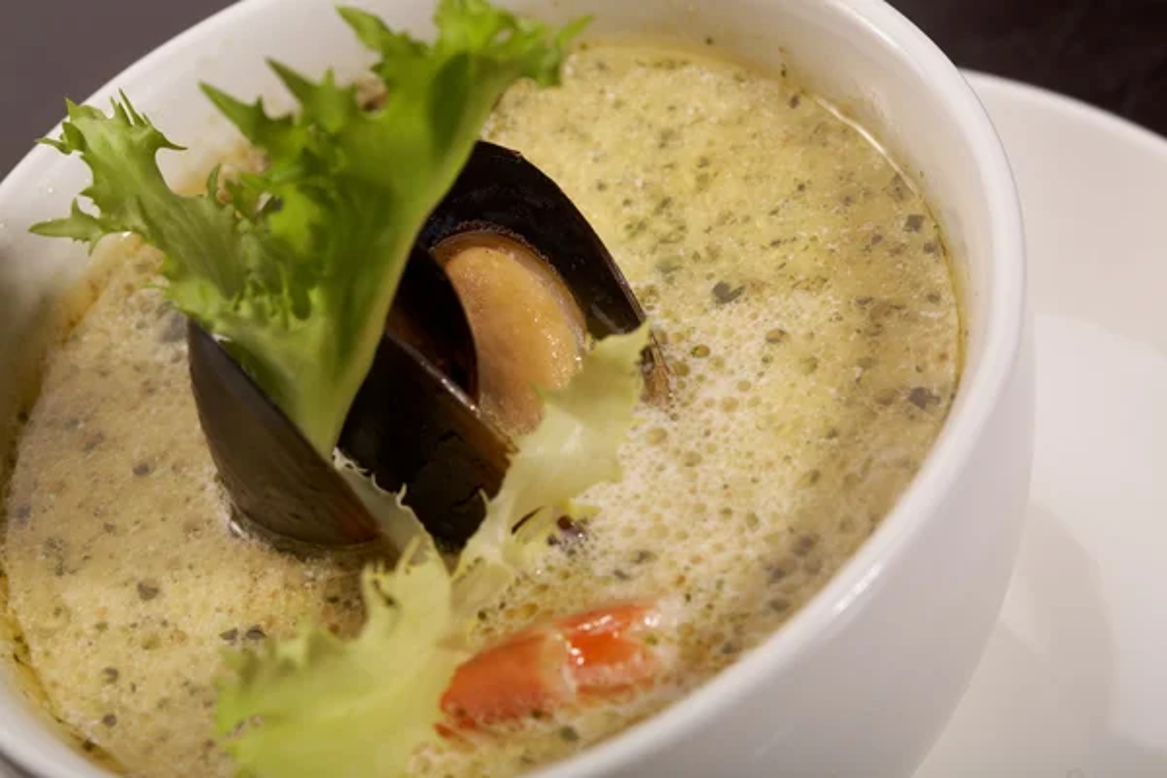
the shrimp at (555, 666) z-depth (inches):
9.2
